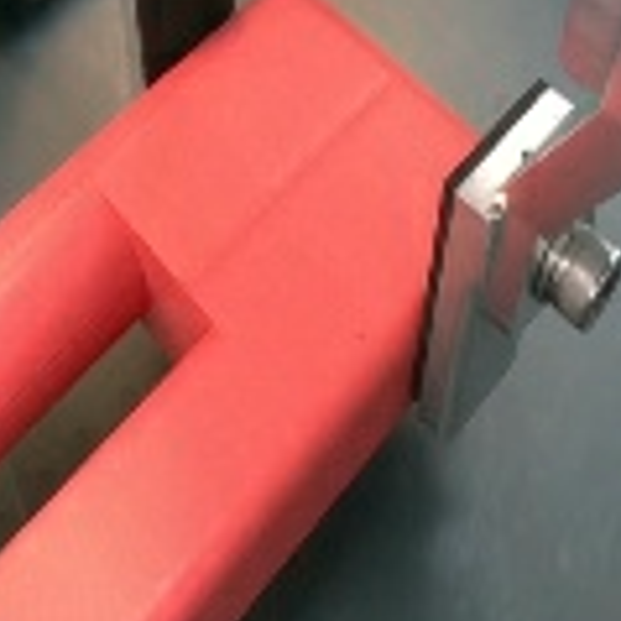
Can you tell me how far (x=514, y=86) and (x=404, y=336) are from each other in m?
0.091

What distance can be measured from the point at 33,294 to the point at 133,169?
0.079 ft

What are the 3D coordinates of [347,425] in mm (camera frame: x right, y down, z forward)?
(6, 14, 130)

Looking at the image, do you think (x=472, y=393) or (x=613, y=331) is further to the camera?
(x=613, y=331)

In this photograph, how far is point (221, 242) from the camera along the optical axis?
0.139 m

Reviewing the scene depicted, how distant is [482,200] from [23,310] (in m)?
0.077

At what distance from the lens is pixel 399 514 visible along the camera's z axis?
15.5cm

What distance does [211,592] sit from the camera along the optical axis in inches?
4.64

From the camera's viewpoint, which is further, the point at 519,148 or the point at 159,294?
the point at 159,294

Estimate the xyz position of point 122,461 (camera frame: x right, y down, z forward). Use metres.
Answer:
(-0.029, 0.017, 0.122)

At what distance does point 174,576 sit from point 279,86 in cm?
7.3

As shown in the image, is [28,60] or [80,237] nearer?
[80,237]

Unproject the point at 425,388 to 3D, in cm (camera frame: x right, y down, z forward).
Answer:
(1.9, 1.0, 13.9)

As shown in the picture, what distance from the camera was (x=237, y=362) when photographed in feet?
0.426

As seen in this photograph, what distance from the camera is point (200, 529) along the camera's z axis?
118 mm

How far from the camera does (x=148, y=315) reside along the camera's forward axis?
0.160m

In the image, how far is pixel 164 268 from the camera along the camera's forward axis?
138 mm

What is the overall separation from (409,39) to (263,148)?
7.9cm

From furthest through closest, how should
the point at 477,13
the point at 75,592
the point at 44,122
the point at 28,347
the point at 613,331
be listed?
the point at 477,13, the point at 44,122, the point at 613,331, the point at 28,347, the point at 75,592

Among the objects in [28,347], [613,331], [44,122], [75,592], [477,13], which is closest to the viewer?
[75,592]

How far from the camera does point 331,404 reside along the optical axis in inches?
5.04

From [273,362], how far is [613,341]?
3.22 inches

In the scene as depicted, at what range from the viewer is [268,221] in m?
0.141
